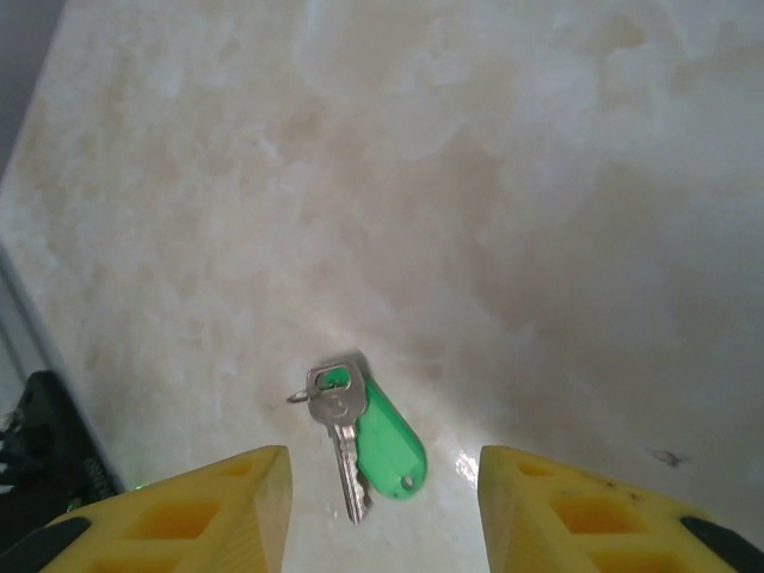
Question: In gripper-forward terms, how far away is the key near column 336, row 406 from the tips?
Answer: around 6.0 centimetres

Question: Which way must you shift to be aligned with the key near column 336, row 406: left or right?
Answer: left

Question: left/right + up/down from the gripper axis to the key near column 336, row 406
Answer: left 1.6 centimetres, down 3.4 centimetres

